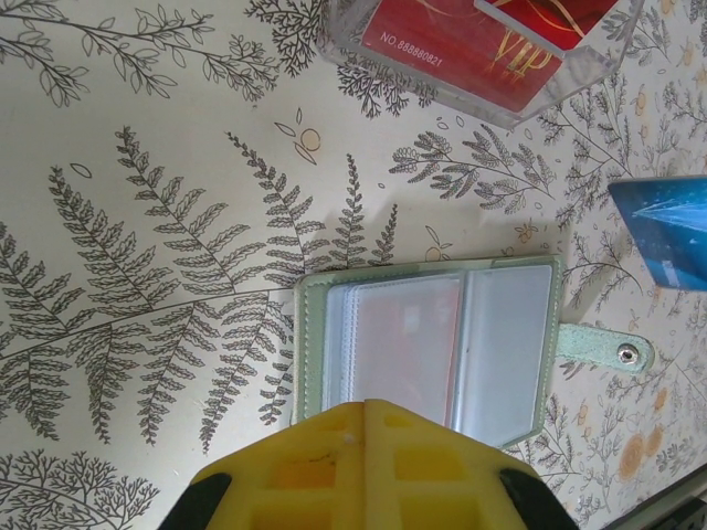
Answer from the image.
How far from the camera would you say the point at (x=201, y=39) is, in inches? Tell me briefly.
Close to 4.8 inches.
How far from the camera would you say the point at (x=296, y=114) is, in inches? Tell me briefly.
Close to 5.6 inches.
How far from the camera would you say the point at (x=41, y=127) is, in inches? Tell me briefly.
Close to 4.1 inches.
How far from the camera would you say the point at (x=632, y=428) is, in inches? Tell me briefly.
Close to 13.2 inches.
